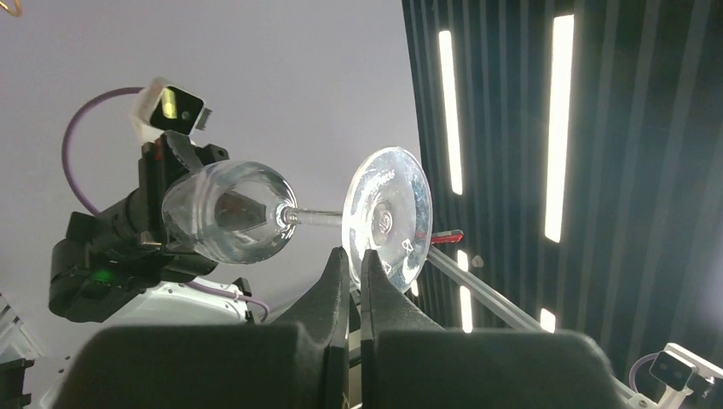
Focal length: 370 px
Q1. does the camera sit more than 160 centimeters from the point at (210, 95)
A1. nope

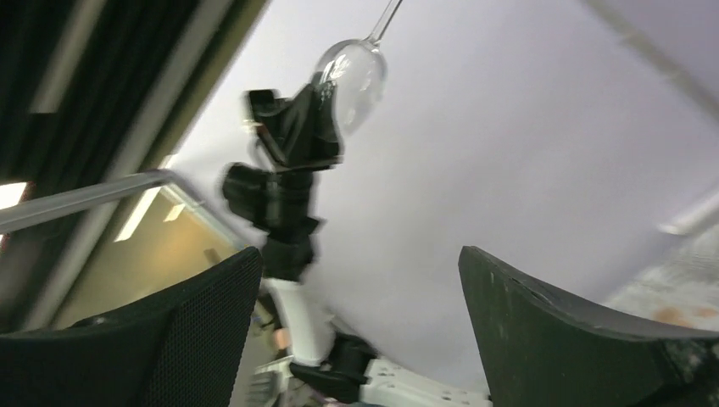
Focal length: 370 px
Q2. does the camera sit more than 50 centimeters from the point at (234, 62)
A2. yep

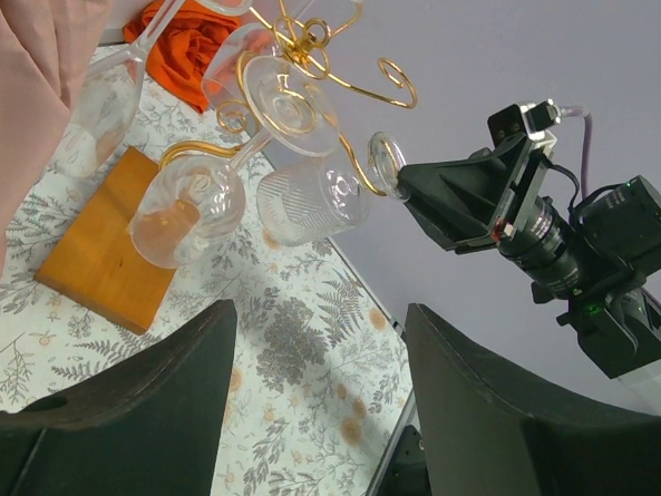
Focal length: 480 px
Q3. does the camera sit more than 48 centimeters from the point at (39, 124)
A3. nope

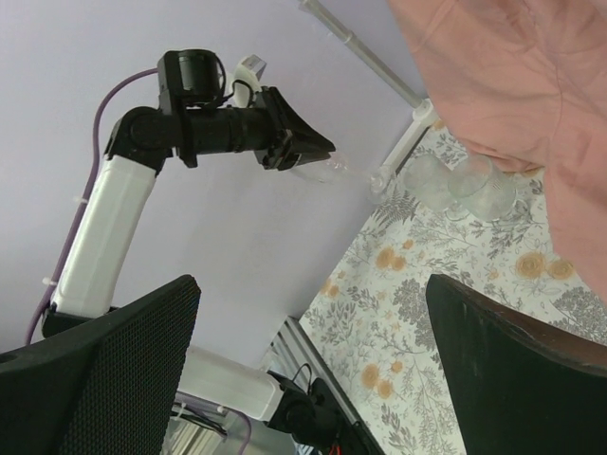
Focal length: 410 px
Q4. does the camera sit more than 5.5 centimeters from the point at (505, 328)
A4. yep

